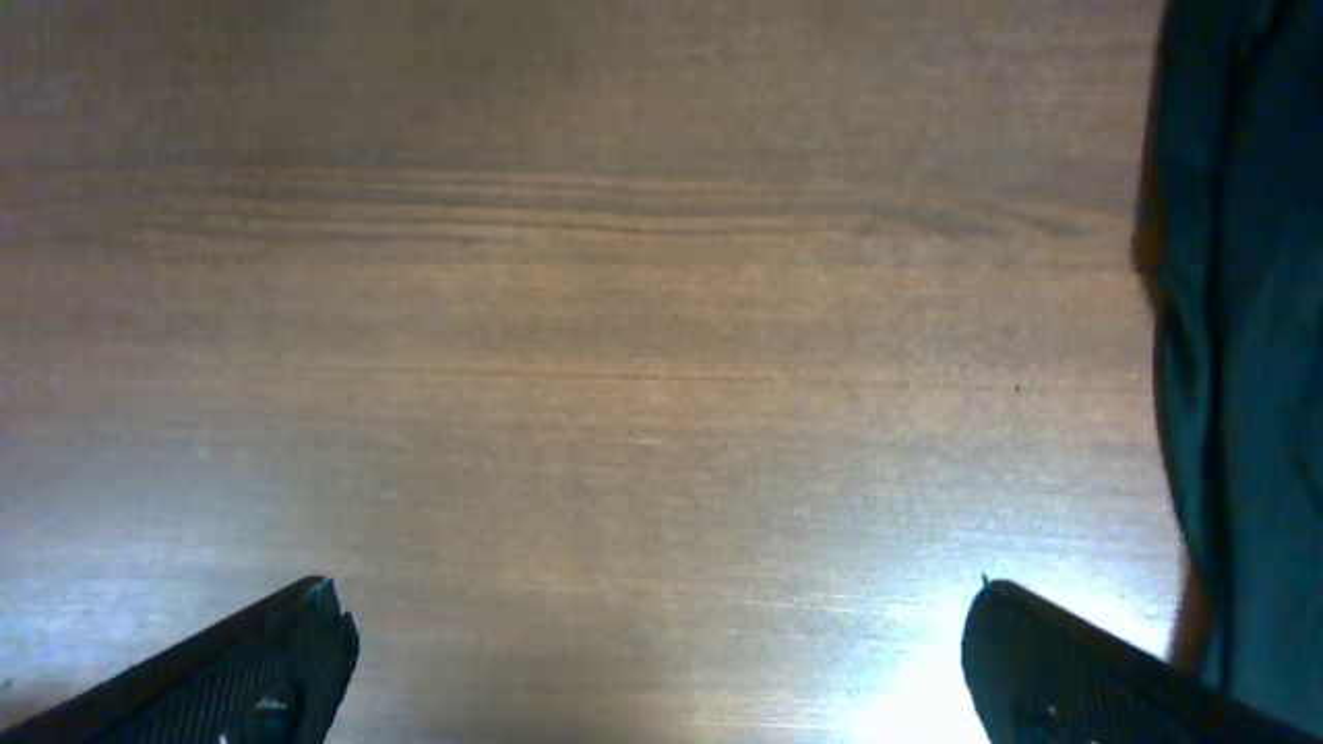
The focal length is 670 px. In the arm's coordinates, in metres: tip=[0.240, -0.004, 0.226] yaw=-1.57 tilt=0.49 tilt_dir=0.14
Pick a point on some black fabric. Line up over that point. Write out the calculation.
Black fabric: at (1237, 145)
Where the gripper would land: (692, 469)
Gap right in the image: about 0.242 m
Gap up in the image: about 0.148 m
Image right, in the arm's axes = (cos(yaw), sin(yaw)) = (cos(-1.57), sin(-1.57)) = (0.001, -1.000)
Image up, in the arm's axes = (-sin(yaw), cos(yaw)) = (1.000, 0.001)
Move = gap right * image right + gap up * image up = 0.242 * (0.001, -1.000) + 0.148 * (1.000, 0.001) = (0.148, -0.242) m
Goal = tip + move = (0.240, -0.004) + (0.148, -0.242) = (0.388, -0.246) m
Distance to move = sqrt(0.148^2 + (-0.242)^2) = 0.284 m
Lined up before the move (within 0.02 m)? 0.284 >= 0.02, so no
